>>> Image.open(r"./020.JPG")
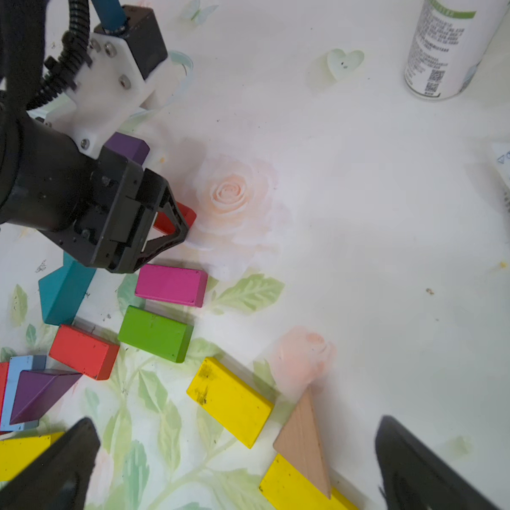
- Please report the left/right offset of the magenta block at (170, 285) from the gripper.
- Maybe 0.057 m to the left.
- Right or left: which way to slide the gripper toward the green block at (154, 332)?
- Hmm, left.
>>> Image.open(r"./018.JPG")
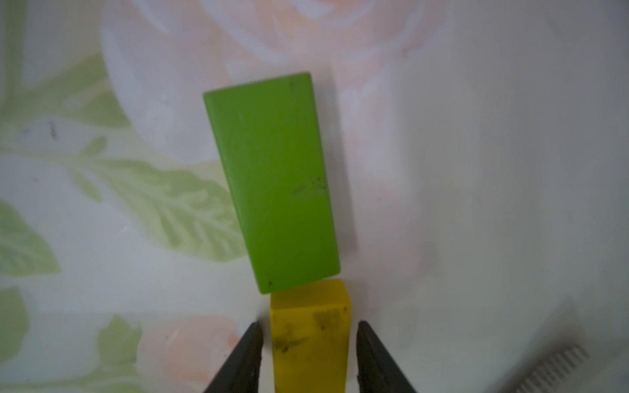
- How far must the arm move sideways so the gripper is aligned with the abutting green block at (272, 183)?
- Should be 0.012 m to the left.
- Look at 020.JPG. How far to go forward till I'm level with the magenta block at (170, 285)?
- 0.148 m ahead.
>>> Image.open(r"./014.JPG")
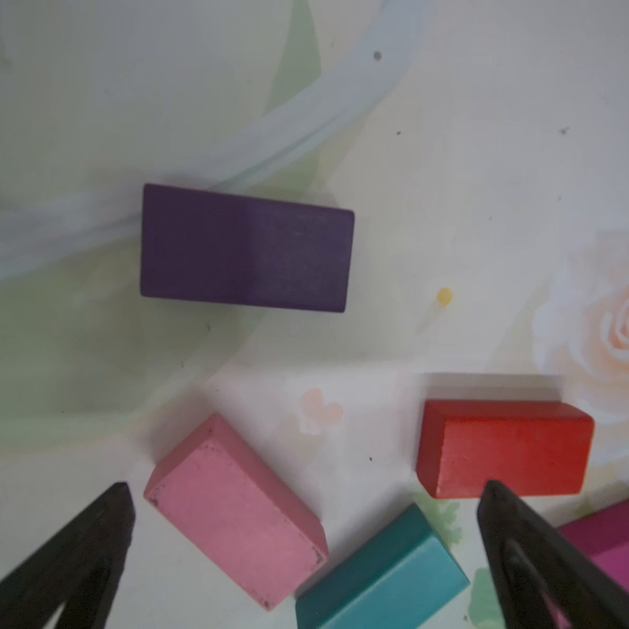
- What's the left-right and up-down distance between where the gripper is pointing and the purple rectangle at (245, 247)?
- 0.019 m to the left and 0.055 m up, roughly.
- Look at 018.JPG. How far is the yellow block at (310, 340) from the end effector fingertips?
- 0.010 m from the fingertips.
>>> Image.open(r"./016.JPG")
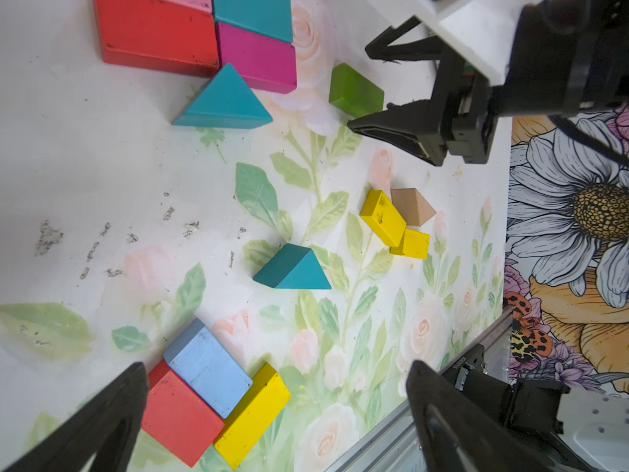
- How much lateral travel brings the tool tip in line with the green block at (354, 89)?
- Approximately 0.066 m to the right.
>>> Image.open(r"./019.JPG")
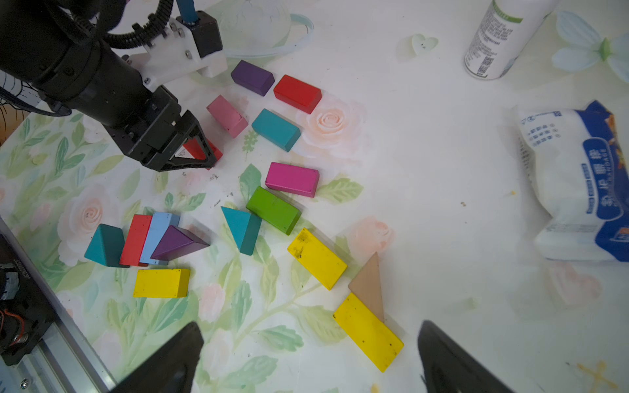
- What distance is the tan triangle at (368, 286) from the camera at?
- Roughly 0.197 m from the viewpoint.
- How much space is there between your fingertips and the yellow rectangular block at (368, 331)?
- 0.130 m, roughly.
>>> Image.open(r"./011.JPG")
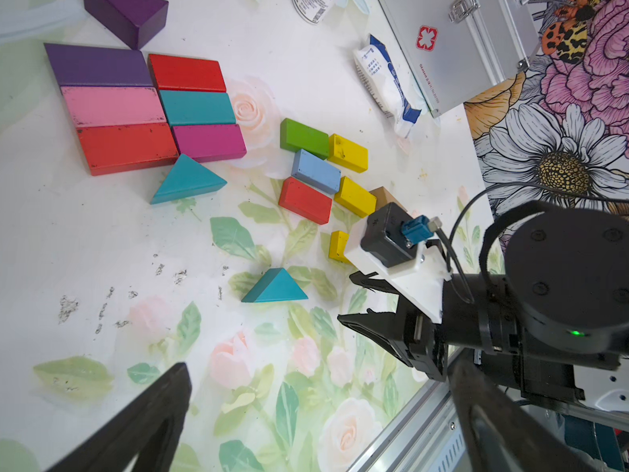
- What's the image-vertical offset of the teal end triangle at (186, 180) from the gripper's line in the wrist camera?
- Around 0.023 m up, I think.
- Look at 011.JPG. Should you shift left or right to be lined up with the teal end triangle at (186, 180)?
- Pretty sure it's left.
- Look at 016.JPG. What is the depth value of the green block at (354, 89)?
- The depth is 0.237 m.
